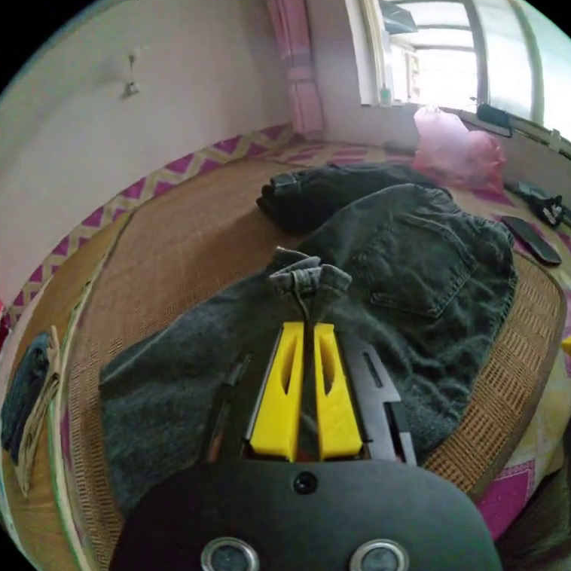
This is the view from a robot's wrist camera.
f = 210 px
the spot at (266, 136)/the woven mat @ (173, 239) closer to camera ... the woven mat @ (173, 239)
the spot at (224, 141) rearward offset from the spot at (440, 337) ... 140.1 cm
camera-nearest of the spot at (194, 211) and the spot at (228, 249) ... the spot at (228, 249)
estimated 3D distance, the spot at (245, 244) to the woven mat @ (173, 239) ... 33.6 cm
